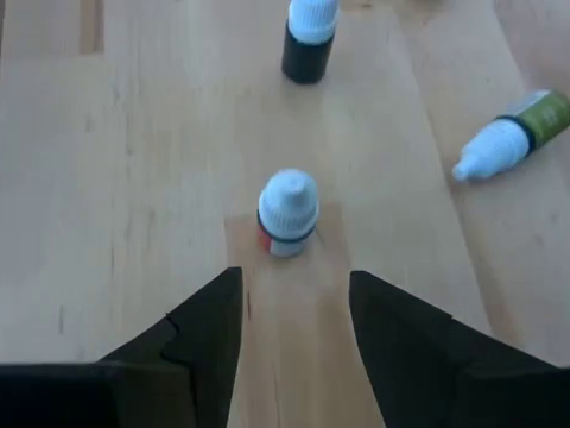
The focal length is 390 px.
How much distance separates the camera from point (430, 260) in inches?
5.61

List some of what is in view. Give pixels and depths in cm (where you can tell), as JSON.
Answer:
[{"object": "dark bottle", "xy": [306, 37], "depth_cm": 13.8}, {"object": "red label", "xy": [265, 239]}, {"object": "green-labelled bottle", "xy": [514, 133], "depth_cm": 14.2}]

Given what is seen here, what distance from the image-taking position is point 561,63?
175 millimetres

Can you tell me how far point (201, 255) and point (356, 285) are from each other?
6.0 cm

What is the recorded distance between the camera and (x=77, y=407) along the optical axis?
35mm

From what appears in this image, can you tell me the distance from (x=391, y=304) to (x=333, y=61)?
120mm

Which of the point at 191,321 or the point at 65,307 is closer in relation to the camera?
the point at 191,321

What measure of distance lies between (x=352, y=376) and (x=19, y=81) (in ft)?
0.57

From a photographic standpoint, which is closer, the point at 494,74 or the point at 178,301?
the point at 178,301

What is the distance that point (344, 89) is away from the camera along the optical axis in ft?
0.53

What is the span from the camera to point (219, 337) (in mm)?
73

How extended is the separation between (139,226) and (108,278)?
21mm

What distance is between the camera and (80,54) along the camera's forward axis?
159 millimetres

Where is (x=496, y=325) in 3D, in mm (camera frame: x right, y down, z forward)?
(74, 39, 137)

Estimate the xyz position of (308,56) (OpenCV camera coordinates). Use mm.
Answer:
(9, -60, 147)

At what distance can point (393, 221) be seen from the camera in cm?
14.6

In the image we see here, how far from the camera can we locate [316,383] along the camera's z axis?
0.13 meters
